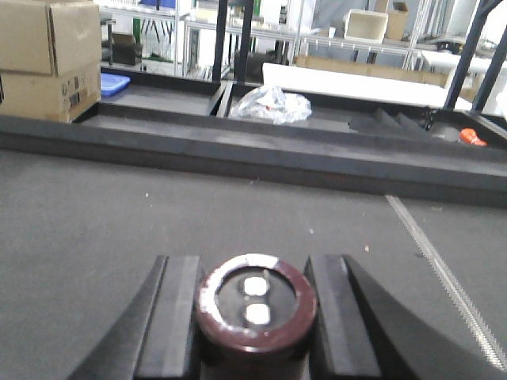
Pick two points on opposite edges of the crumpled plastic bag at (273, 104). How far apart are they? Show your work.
True size ~ 28.3 cm
Opposite edges: (239, 100), (311, 109)
Size in pixels = sqrt((311 - 239)**2 + (109 - 100)**2) = 73 px
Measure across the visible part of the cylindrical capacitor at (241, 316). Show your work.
True size ~ 2.6 cm
Opposite edges: (196, 316), (314, 316)
Size in pixels = 314 - 196 = 118 px
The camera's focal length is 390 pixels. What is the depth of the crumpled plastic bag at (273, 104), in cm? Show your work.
Distance = focal length * true size / size in pixels = 390 * 28.3 / 73 = 151.2 cm
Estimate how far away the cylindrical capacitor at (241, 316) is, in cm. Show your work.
Distance = focal length * true size / size in pixels = 390 * 2.6 / 118 = 8.6 cm
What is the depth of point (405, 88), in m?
2.149
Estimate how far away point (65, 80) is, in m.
0.812
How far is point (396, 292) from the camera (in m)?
0.558
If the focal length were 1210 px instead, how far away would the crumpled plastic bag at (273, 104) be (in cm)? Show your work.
Distance = focal length * true size / size in pixels = 1210 * 28.3 / 73 = 469.1 cm
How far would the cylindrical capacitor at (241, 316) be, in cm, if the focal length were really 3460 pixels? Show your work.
Distance = focal length * true size / size in pixels = 3460 * 2.6 / 118 = 76.2 cm
